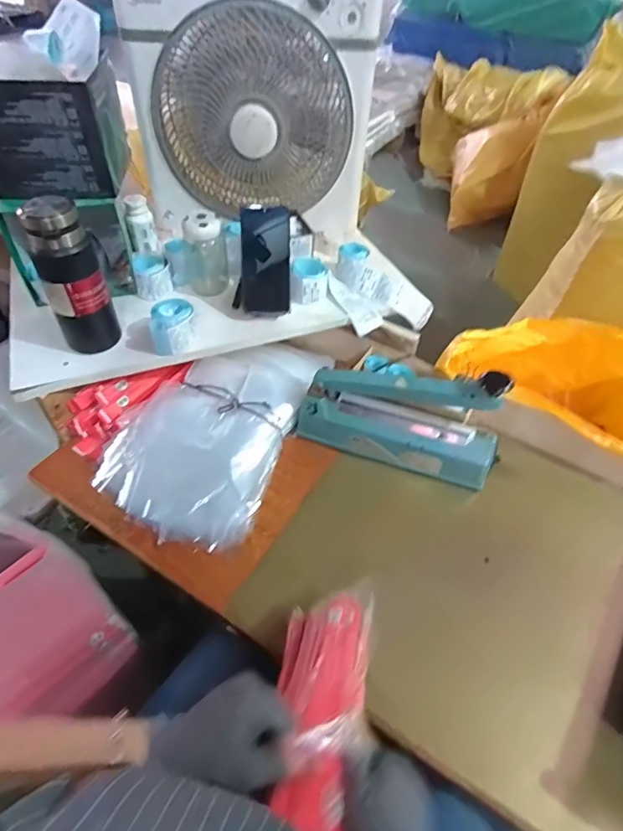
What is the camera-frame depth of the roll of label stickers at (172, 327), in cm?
73.8
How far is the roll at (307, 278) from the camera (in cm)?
84.3
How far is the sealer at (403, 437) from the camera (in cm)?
70.9
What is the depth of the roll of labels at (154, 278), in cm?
83.0
